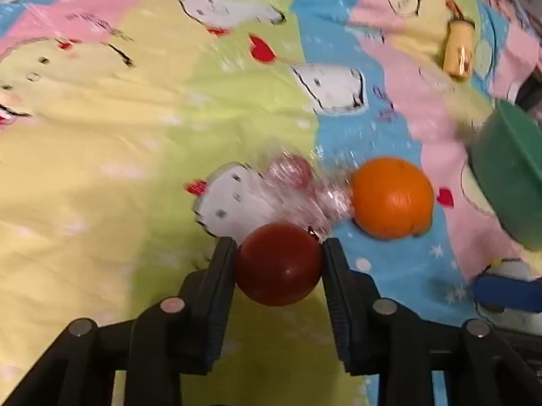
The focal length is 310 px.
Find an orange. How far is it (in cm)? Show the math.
Location: (393, 197)
Endpoints: (387, 156), (398, 239)
Apparent size = sqrt((398 - 387)^2 + (239 - 156)^2) = 84 px
Actual size ≈ 5.7 cm
Depth = focal length * actual size / apparent size = 310 * 5.7 / 84 = 21.0 cm
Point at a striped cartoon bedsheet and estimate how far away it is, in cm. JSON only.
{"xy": [77, 151], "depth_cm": 17.2}
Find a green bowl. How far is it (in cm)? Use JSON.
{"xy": [530, 182], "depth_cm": 23.6}
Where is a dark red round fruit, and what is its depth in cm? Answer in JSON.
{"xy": [279, 271], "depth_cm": 10.2}
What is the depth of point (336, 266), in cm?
9.9
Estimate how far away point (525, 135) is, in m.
0.361
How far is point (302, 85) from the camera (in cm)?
31.3
